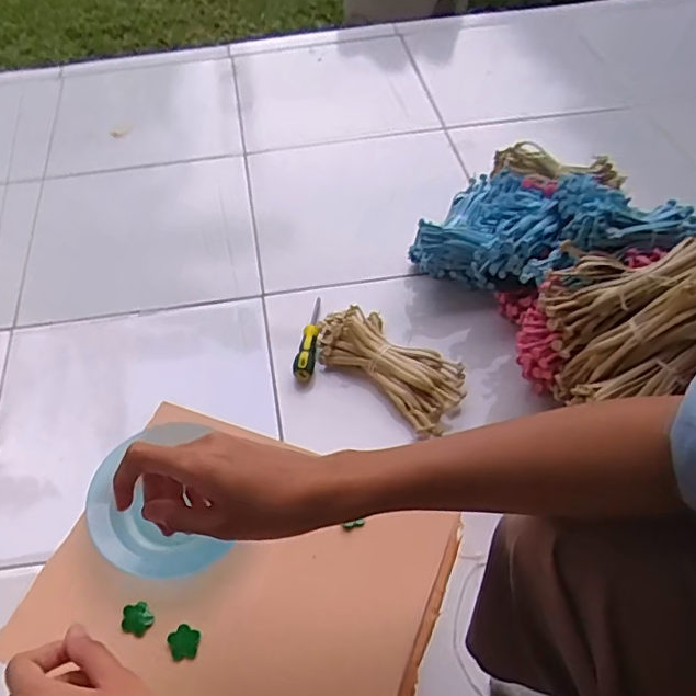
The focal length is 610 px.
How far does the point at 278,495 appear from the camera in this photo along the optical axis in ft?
1.095

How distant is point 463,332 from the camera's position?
987mm

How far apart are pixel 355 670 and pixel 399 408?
42.4cm

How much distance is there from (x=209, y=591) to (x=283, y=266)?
3.437ft

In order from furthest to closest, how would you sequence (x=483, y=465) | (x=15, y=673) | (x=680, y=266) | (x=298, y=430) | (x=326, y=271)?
1. (x=326, y=271)
2. (x=298, y=430)
3. (x=680, y=266)
4. (x=483, y=465)
5. (x=15, y=673)

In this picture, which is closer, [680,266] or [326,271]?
[680,266]

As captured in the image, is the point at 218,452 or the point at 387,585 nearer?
the point at 218,452

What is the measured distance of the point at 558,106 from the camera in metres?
1.670

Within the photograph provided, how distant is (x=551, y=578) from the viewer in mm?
366

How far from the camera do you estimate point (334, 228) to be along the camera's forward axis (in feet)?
4.370

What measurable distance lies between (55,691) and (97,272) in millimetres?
1272

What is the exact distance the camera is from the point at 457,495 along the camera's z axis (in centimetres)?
34.7

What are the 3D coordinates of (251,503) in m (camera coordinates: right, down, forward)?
(-0.054, 0.087, 0.330)

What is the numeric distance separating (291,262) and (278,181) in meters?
0.213

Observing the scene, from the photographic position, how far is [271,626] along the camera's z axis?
42.2 centimetres

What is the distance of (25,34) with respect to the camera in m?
1.920

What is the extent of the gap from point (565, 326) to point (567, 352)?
1.21 inches

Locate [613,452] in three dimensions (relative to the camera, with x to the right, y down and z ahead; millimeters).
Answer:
(141, 57, 339)

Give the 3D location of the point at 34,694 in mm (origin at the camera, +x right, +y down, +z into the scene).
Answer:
(-142, 157, 250)

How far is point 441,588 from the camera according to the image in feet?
1.429

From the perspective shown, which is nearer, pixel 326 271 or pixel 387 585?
pixel 387 585

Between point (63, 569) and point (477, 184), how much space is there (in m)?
0.832

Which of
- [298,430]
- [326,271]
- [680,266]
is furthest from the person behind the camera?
[326,271]
